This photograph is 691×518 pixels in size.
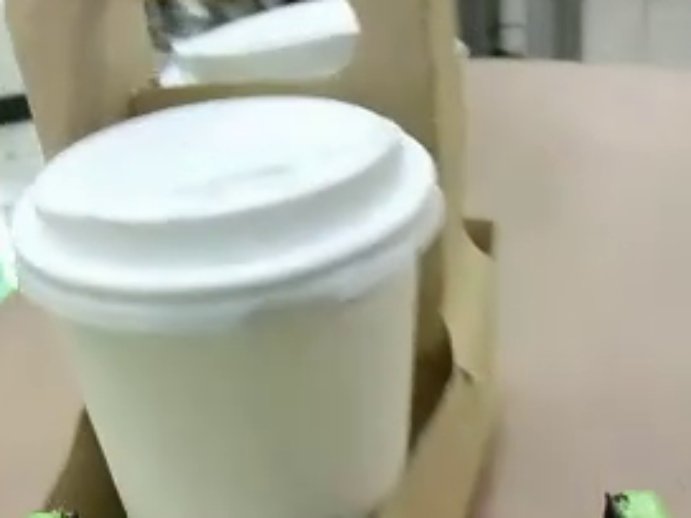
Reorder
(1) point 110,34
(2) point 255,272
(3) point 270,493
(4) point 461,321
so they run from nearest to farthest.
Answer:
(2) point 255,272
(3) point 270,493
(1) point 110,34
(4) point 461,321

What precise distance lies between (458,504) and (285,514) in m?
0.116

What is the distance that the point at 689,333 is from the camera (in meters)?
0.412

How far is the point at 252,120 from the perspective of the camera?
191 millimetres

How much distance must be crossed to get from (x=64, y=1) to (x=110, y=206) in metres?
0.085

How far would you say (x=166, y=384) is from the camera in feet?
0.555

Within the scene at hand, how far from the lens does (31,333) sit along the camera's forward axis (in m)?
0.465

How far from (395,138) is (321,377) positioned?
48mm

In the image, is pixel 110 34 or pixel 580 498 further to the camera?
pixel 580 498

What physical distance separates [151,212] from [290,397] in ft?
0.147

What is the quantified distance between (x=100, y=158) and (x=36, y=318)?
324 millimetres

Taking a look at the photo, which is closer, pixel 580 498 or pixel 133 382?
pixel 133 382

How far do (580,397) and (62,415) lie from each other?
0.227m

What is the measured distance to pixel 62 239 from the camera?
0.163m

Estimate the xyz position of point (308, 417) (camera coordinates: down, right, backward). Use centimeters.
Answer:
(3.1, -0.7, -17.9)

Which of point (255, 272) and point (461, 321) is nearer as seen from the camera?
point (255, 272)

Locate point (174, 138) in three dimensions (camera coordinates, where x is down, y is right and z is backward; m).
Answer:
(-0.025, -0.035, -0.187)

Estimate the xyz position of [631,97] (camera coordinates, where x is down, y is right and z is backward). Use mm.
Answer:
(-128, 227, -706)

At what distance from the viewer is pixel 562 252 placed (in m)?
0.493

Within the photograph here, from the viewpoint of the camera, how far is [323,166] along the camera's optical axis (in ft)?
0.545

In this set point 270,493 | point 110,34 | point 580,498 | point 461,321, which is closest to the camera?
point 270,493

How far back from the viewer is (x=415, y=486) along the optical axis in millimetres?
226

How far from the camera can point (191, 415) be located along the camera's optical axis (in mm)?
173
